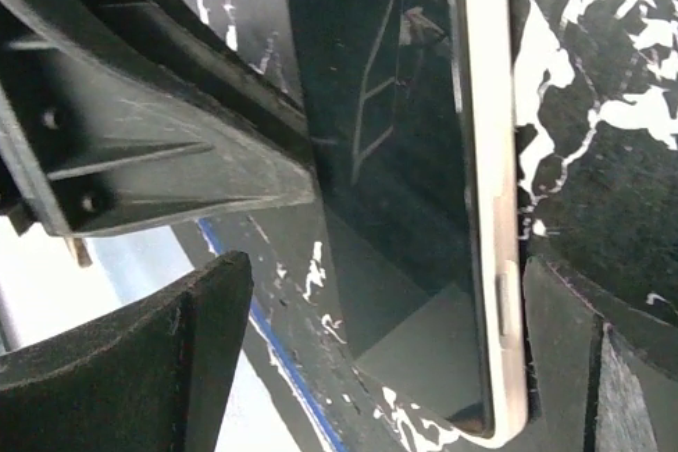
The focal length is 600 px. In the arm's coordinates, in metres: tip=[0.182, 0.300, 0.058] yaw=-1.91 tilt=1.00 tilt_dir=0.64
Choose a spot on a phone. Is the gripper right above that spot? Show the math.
Phone: pixel (396, 10)
Going straight down, the gripper lands at: (461, 236)
Gap right in the picture ≈ -0.025 m
Gap up in the picture ≈ 0.058 m
Picture right, in the arm's axes = (cos(yaw), sin(yaw)) = (cos(-1.91), sin(-1.91)) = (-0.333, -0.943)
Picture up, in the arm's axes = (-sin(yaw), cos(yaw)) = (0.943, -0.333)
Move = gap right × picture right + gap up × picture up = -0.025 × (-0.333, -0.943) + 0.058 × (0.943, -0.333) = (0.063, 0.004) m
Goal = tip + move = (0.182, 0.300) + (0.063, 0.004) = (0.245, 0.304) m
Distance to move = √(0.063² + 0.004²) = 0.063 m
Lined up (within 0.02 m)? 0.063 ≥ 0.02, so no
